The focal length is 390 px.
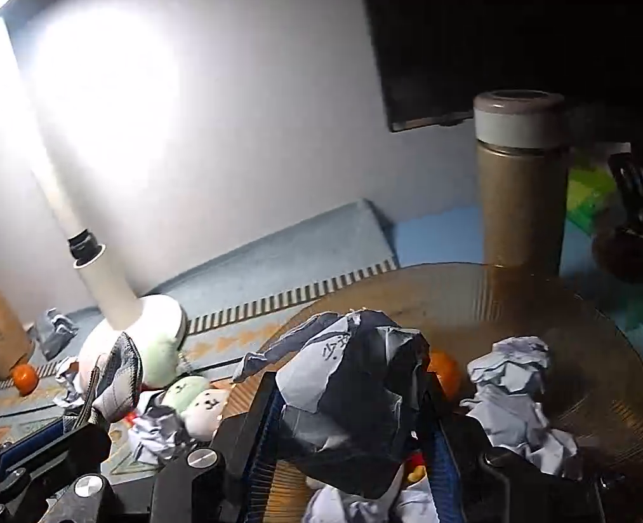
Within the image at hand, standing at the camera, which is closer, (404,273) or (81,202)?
(404,273)

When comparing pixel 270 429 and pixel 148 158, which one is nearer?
pixel 270 429

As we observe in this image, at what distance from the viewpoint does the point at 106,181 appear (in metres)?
0.431

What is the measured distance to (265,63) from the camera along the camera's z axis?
0.392m

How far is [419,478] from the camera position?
187 mm

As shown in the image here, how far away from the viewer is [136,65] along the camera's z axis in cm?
36.9

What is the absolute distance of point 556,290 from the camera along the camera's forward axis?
0.246m

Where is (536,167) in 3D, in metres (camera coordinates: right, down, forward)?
(0.141, -0.064, 0.226)

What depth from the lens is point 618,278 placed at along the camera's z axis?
1.069ft

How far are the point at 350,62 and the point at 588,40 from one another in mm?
257

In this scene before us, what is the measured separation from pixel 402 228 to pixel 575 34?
1.044 ft

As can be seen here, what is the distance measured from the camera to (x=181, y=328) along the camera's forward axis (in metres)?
0.426

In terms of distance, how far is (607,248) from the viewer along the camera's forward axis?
14.15 inches

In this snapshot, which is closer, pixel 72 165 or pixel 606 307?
pixel 606 307

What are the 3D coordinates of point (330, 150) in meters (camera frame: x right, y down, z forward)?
(0.010, -0.132, 0.454)

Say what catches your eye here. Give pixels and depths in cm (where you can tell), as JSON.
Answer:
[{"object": "crumpled paper ball", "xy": [354, 392], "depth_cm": 9.6}, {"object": "tan thermos", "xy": [522, 189], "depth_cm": 24.0}, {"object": "plate", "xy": [614, 404], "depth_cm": 17.7}, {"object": "orange", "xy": [445, 370]}]

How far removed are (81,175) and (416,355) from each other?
47.7 cm

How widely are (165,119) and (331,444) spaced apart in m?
0.422
